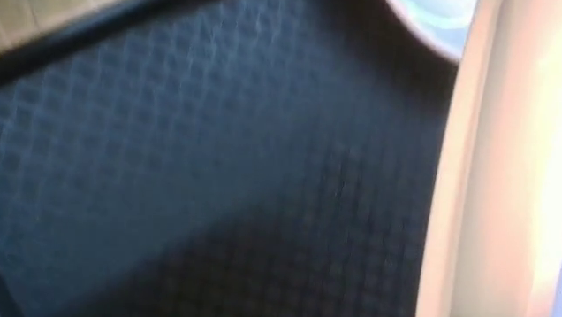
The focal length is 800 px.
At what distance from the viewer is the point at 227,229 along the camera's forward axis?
0.385m

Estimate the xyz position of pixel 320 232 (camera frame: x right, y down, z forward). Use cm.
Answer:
(2.0, 3.8, 41.2)

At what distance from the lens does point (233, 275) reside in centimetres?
38.1

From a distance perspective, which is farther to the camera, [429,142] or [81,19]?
[429,142]

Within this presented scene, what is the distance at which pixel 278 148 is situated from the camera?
0.410m

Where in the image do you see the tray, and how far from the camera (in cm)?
[177, 215], 37.2 cm

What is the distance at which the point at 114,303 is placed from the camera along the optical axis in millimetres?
348

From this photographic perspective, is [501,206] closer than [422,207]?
Yes

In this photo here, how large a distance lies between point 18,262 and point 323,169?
0.166 m

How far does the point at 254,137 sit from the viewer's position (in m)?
0.403

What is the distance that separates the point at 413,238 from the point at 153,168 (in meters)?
0.153

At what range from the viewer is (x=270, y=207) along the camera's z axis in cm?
40.0

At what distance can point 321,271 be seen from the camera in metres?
0.406

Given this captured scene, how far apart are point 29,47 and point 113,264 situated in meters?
0.104

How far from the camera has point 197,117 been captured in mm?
388

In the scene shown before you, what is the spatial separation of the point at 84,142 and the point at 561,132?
0.277m

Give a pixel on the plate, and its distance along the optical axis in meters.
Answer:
(523,127), 0.111 meters

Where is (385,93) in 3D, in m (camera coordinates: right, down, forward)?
(0.057, -0.036, 0.452)

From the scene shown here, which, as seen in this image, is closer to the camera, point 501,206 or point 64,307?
point 501,206
